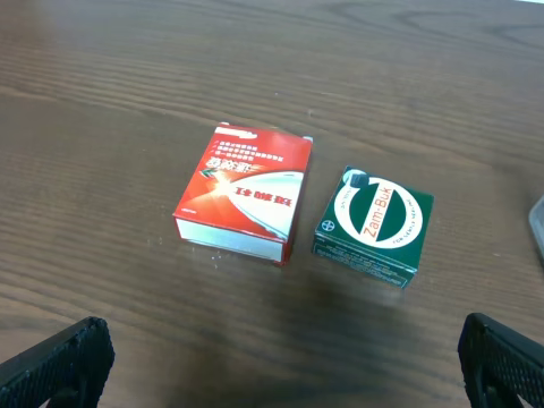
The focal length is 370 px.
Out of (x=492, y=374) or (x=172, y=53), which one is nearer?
(x=492, y=374)

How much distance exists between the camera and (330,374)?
0.646ft

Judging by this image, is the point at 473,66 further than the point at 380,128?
Yes

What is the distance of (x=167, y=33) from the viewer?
0.404 meters

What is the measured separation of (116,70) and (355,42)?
254 millimetres

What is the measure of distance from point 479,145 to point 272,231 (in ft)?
0.697

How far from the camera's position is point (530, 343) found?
0.240ft

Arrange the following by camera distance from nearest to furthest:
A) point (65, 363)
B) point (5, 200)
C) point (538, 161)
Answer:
point (65, 363), point (5, 200), point (538, 161)

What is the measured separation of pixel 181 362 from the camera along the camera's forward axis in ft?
0.650

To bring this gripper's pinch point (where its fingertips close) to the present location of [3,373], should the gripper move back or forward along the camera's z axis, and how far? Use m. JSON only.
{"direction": "back", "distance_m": 0.030}

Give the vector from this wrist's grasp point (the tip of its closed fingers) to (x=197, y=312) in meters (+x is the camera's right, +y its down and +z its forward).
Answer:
(-0.044, 0.029, 0.120)

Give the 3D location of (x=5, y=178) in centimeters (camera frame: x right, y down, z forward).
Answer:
(-19.7, -1.9, 27.1)

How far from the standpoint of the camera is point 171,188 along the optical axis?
271mm

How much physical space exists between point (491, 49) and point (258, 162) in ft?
1.109

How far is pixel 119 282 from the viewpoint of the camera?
0.737 ft

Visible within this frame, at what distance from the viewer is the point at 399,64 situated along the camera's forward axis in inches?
15.10

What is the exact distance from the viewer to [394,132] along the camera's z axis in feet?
1.043

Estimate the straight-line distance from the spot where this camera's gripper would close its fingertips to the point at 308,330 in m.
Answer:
0.124

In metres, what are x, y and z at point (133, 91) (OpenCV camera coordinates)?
(-0.127, -0.104, 0.339)

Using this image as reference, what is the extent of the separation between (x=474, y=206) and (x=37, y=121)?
356mm

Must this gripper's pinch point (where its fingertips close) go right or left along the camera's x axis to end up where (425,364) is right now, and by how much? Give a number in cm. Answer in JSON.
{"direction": "right", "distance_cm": 8.5}

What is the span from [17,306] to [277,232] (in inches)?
6.17

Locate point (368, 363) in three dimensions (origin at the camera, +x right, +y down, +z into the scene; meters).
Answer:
(0.053, 0.088, 0.201)

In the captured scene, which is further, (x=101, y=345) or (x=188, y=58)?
(x=188, y=58)

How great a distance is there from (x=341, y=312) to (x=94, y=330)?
0.158m

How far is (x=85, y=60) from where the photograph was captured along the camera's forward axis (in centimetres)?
36.6

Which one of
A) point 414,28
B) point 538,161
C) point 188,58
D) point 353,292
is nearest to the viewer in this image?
point 353,292
